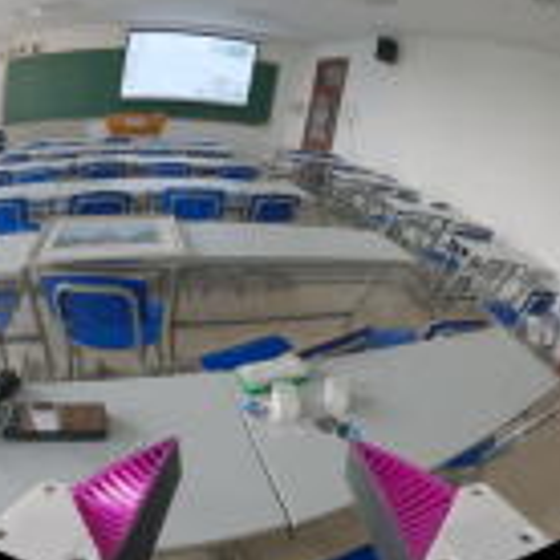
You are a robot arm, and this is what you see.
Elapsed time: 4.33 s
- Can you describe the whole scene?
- A gripper with two pink-lined fingers is held over a pale table in a room with rows of long tables and blue chairs. Several small items, including two white containers, lie on the near table, and a framed picture lies on the table beyond it. At the far end, a lit screen hangs in front of a green board.
- Tell me whether pixel x=123, y=436 is closer to the camera than pixel x=326, y=71. Answer yes or no.
- yes
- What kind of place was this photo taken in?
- It was taken in a classroom.
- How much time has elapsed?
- 4.33 s
- camera to the desk @ x=156, y=428 distance pls
- 0.61 meters
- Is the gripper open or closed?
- The gripper is open, with its fingers spread wide apart.
